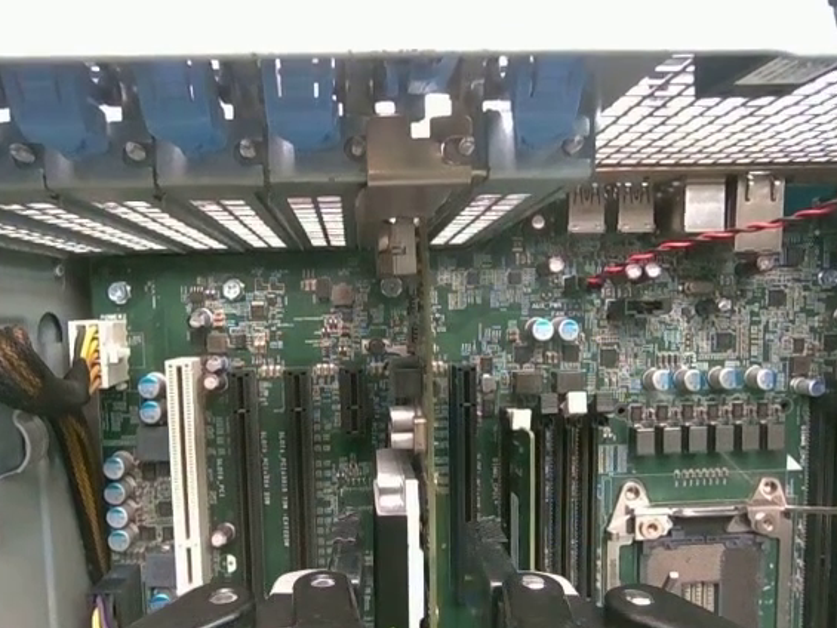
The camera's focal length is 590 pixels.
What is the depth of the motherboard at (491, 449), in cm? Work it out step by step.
Real size ≈ 27.4 cm
Endpoints: (107, 498), (810, 410)
Apparent size = √((810 - 107)² + (498 - 410)²) = 708 px
Depth = focal length × real size / apparent size = 590 × 27.4 / 708 = 22.8 cm
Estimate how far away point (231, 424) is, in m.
0.22
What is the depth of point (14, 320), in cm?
17.9
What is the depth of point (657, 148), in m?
0.17
